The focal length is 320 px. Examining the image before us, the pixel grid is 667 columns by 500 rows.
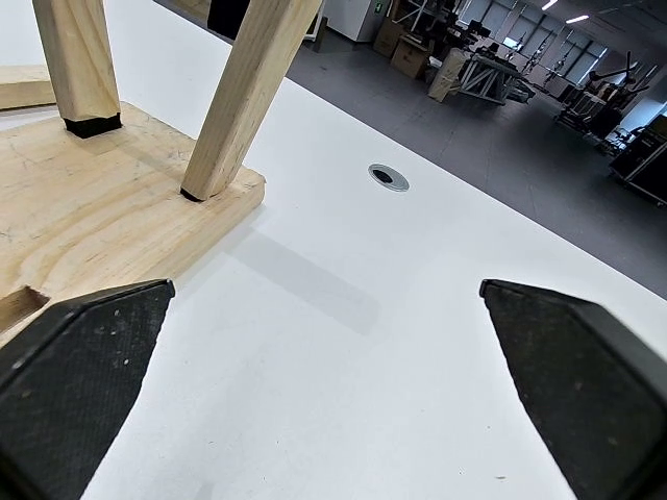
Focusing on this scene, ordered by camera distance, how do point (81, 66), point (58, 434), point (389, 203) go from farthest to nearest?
point (389, 203)
point (81, 66)
point (58, 434)

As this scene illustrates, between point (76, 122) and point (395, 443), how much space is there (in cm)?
28.4

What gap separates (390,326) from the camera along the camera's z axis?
23.7 centimetres

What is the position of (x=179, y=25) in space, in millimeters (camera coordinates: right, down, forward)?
(-232, -382, 491)

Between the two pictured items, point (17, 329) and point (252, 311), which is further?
point (252, 311)

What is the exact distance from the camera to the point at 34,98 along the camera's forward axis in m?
0.250

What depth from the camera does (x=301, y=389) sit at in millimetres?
181

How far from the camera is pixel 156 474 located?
13.5cm

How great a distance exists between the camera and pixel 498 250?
37.9cm

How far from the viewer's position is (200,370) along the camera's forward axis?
6.65 inches

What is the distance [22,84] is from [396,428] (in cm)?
36.7

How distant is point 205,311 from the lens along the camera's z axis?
0.629ft

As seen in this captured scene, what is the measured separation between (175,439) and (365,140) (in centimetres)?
43.1

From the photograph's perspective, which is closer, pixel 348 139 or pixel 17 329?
pixel 17 329

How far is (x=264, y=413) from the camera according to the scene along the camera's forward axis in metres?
0.166

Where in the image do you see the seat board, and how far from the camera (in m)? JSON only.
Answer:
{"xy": [94, 208], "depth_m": 0.179}

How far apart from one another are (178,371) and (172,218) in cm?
9.1

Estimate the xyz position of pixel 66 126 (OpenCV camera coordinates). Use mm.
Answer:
(-179, -98, 214)
